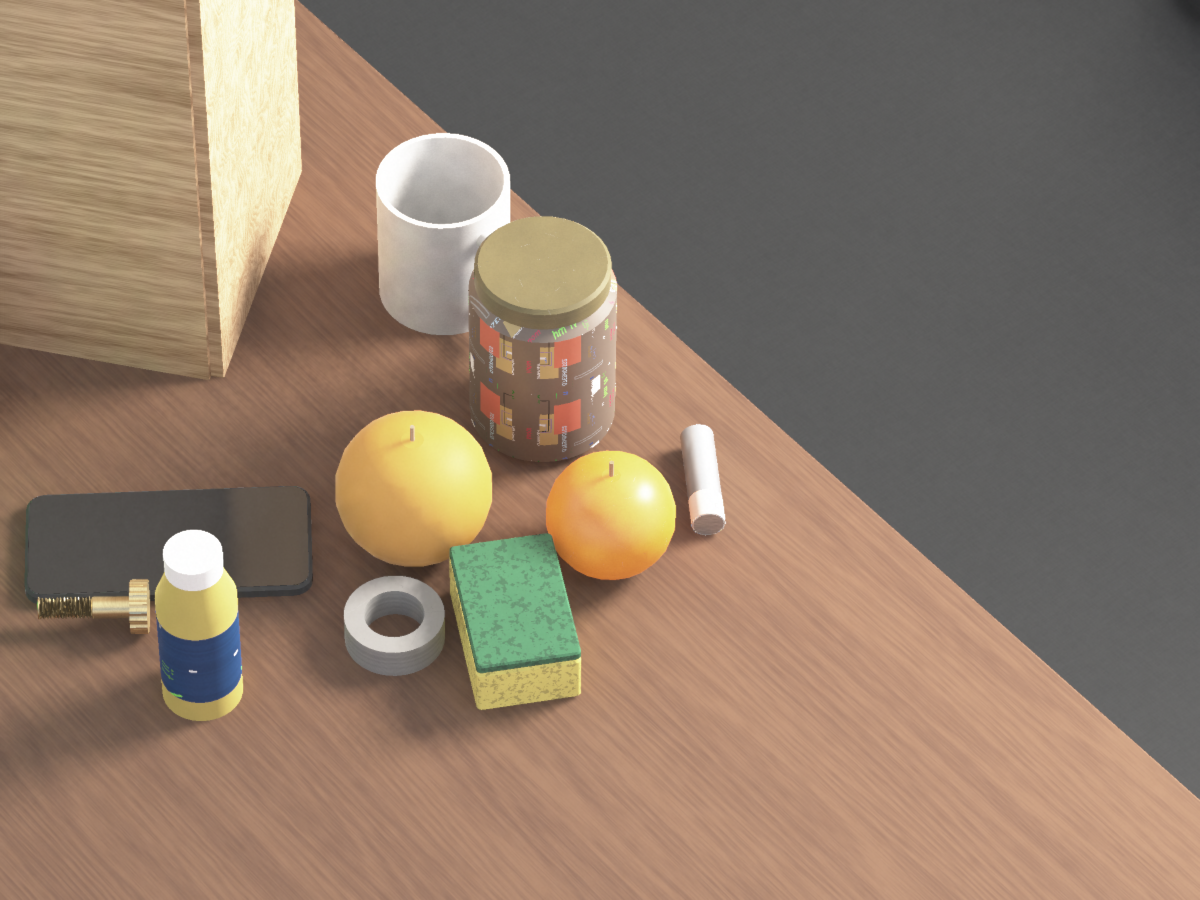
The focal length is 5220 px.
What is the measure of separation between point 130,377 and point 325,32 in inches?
11.61

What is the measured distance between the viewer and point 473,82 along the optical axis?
13.025 ft

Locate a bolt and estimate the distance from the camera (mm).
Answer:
[104,607], 2753 mm

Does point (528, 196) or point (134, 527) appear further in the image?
point (528, 196)

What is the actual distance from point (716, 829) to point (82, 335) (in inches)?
18.79

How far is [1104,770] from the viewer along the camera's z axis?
8.891 ft

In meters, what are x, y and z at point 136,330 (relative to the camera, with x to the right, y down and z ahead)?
(-0.255, -0.066, 2.871)

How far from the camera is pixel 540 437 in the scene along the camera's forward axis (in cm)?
282.7

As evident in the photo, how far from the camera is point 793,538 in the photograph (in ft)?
9.235

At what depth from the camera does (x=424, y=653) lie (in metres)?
2.743

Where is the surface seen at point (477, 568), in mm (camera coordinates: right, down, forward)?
(-65, 62, 2750)

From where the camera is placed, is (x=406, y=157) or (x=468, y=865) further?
(x=406, y=157)

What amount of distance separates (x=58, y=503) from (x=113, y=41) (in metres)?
0.266

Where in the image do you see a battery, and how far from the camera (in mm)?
(702, 480), 2818 mm

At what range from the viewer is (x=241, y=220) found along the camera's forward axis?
2.865m

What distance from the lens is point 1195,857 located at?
2673mm

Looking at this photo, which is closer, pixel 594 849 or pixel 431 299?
pixel 594 849

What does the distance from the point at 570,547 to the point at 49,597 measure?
0.914 ft

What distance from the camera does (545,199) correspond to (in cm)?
388.7
